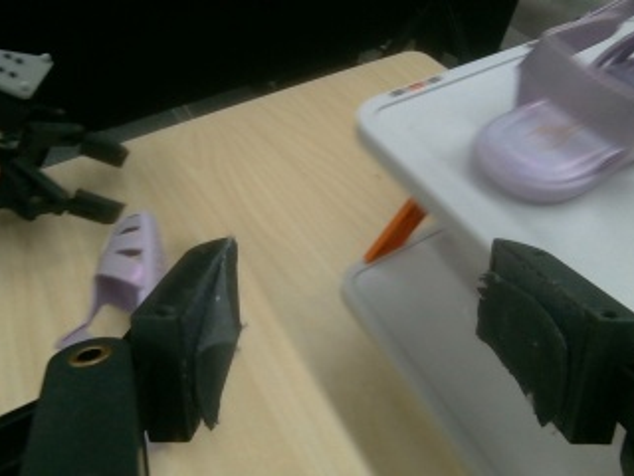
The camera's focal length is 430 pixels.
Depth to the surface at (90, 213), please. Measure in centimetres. That's 35.2 centimetres.
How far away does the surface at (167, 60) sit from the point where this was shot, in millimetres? Somewhere near 1160 millimetres.
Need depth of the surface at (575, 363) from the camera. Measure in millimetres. 70 millimetres.
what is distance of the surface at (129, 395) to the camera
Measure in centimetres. Its depth is about 5.7 centimetres.
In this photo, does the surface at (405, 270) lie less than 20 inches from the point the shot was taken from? yep
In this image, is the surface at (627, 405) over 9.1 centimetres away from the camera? nope
